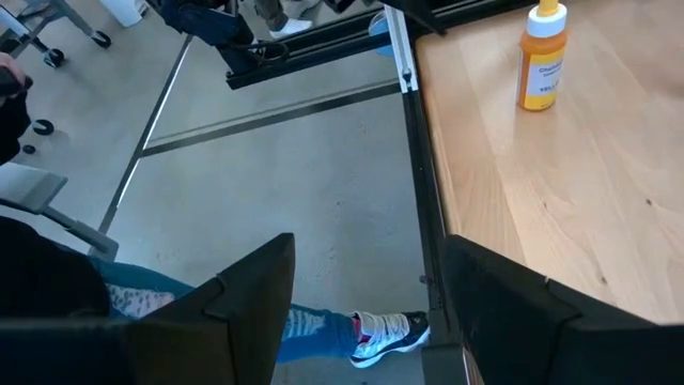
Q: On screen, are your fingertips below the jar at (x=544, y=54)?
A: Yes
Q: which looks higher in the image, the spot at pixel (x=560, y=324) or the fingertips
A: The fingertips
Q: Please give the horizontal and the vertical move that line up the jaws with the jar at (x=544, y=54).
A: Right by 163 millimetres and up by 62 millimetres
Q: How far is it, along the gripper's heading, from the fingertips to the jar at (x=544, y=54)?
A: Around 220 millimetres
